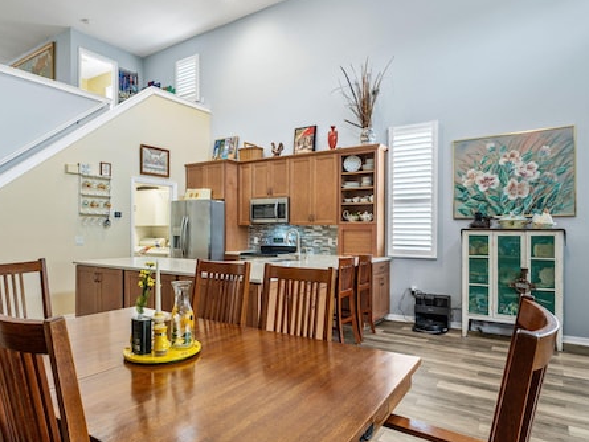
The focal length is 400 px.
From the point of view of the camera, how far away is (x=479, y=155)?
191 inches

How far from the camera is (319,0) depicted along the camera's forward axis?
6246mm

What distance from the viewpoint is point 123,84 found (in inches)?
325

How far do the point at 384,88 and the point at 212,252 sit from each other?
3390 millimetres

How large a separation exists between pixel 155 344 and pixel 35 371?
67 cm

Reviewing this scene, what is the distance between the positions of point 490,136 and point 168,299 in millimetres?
4004

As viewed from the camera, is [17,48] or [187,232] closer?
[187,232]

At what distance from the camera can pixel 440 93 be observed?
5174 millimetres

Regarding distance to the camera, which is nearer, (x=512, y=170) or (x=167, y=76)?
(x=512, y=170)

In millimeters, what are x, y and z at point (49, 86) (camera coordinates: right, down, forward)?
(-3628, -1981, 5847)

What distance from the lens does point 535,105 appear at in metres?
4.59

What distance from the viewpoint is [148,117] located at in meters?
6.34

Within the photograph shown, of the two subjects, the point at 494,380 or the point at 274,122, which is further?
the point at 274,122

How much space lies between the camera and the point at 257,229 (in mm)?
6622

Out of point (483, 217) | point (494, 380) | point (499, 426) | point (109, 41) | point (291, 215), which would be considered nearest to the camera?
point (499, 426)

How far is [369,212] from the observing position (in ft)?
17.8

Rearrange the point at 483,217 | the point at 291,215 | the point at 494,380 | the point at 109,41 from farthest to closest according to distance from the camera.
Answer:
the point at 109,41
the point at 291,215
the point at 483,217
the point at 494,380

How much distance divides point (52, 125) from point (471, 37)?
5910mm

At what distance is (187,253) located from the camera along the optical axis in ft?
20.2

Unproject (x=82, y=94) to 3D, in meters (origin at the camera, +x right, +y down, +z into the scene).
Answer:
(-3.35, -1.99, 6.26)

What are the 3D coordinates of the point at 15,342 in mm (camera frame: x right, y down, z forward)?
(-527, 228, 728)

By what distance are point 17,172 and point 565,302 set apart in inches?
252

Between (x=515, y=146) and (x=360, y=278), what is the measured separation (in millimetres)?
2296
